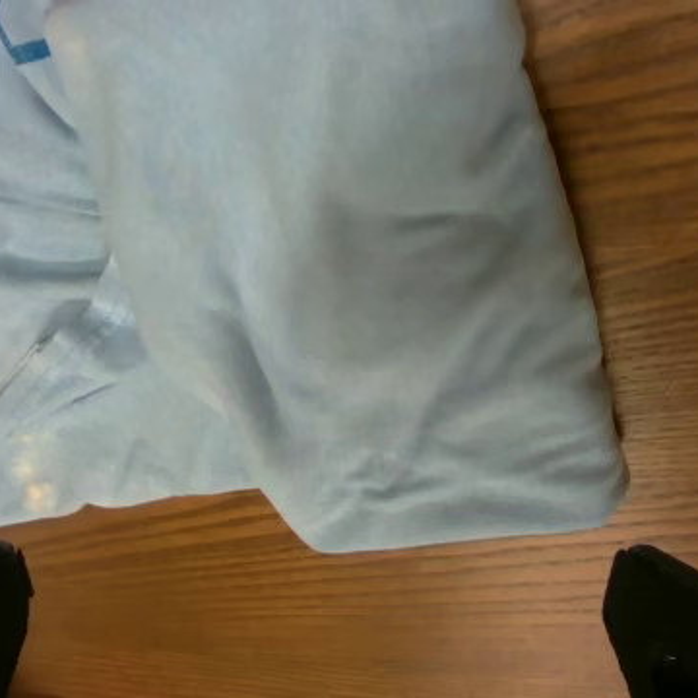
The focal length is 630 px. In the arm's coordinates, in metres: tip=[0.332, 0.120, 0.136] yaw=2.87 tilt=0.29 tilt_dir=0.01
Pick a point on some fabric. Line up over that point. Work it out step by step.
Fabric: pixel (247, 173)
Where the gripper would land: (430, 262)
Error right in the picture ≈ -0.059 m
Error up in the picture ≈ 0.027 m
Picture right, in the arm's axes = (cos(yaw), sin(yaw)) = (cos(2.87), sin(2.87)) = (-0.963, 0.268)
Picture up, in the arm's axes = (-sin(yaw), cos(yaw)) = (-0.268, -0.963)
Move = error right * picture right + error up * picture up = -0.059 * (-0.963, 0.268) + 0.027 * (-0.268, -0.963) = (0.050, -0.042) m
Target = tip + move = (0.332, 0.120) + (0.050, -0.042) = (0.382, 0.078) m
Length of the move = sqrt(0.050^2 + (-0.042)^2) = 0.065 m
Lined up before moving (within 0.02 m)? 0.065 >= 0.02, so no
